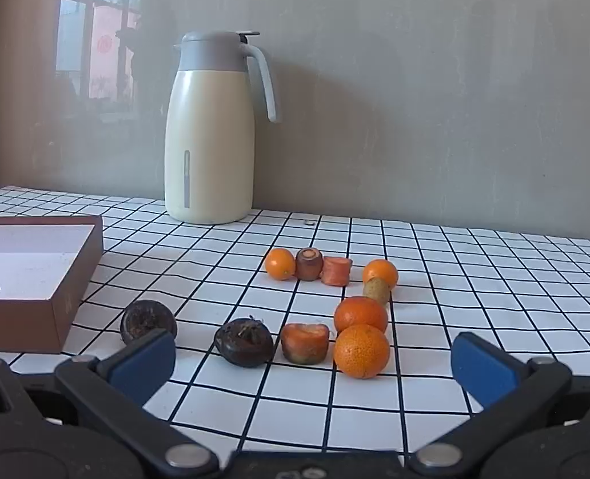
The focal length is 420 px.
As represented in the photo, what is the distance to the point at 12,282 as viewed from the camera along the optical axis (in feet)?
1.250

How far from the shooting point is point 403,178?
667 mm

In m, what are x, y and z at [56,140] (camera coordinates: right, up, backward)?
(-0.479, 0.195, -0.744)

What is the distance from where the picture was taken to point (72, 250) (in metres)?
0.467

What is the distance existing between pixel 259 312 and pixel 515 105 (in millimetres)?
528

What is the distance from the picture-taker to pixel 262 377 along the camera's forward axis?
0.291m

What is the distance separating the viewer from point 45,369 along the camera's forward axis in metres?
0.268

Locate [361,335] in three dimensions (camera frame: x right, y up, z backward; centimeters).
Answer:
(4.6, -6.8, -29.1)

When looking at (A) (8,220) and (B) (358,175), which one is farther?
(B) (358,175)

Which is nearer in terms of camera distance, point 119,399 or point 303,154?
point 119,399

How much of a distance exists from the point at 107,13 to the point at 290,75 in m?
0.375

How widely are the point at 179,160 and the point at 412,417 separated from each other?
0.459m

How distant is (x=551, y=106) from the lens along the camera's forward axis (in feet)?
1.931

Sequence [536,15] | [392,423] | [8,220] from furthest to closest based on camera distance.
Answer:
[536,15], [8,220], [392,423]

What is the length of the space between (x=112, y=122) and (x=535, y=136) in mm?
739

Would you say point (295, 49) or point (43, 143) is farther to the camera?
point (43, 143)

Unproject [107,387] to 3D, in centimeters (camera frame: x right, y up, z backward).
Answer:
(-3.8, -3.0, -7.6)

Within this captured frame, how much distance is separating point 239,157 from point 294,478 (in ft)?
1.853

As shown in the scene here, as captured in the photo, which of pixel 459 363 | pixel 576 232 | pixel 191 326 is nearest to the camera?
pixel 459 363

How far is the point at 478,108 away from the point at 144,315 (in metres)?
0.574

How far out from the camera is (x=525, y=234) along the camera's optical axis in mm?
638

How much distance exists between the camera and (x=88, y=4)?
0.655 meters

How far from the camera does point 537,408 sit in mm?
67
